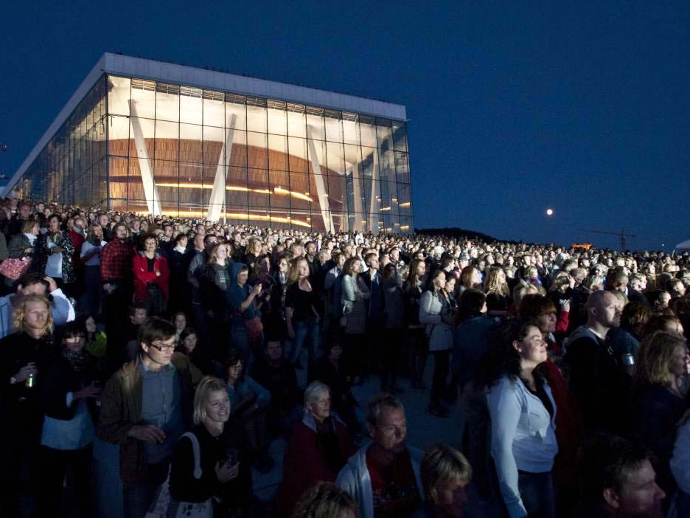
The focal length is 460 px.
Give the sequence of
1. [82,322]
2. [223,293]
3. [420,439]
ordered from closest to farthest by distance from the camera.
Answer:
[82,322] → [420,439] → [223,293]

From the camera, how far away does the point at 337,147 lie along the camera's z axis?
36461 millimetres

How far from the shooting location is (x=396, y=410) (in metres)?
2.71

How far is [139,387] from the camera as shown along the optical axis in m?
3.13

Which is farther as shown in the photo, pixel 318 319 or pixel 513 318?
pixel 318 319

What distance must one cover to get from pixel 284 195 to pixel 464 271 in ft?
99.4

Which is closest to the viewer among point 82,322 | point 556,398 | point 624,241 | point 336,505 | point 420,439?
point 336,505

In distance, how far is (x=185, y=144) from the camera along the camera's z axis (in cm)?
3311

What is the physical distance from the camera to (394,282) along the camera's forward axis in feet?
23.0

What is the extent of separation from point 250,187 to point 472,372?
31.7 meters

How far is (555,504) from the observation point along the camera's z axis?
308 cm

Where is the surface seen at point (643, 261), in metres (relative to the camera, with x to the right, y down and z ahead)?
(9.98, 0.08, 15.63)

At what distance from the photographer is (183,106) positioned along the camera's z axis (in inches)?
1236

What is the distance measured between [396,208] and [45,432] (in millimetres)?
34987

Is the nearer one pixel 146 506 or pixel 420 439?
pixel 146 506

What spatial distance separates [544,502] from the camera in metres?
2.82

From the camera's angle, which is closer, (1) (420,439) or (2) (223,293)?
(1) (420,439)

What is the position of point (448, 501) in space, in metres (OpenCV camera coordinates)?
(0.54, 1.27, 2.44)

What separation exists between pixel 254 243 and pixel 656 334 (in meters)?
6.85

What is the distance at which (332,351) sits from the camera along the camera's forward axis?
4.92 meters

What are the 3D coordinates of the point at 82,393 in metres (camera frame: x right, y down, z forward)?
(-1.92, 0.98, 3.34)

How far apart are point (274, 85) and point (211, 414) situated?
34375mm

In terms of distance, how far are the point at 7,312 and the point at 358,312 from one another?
4118 millimetres
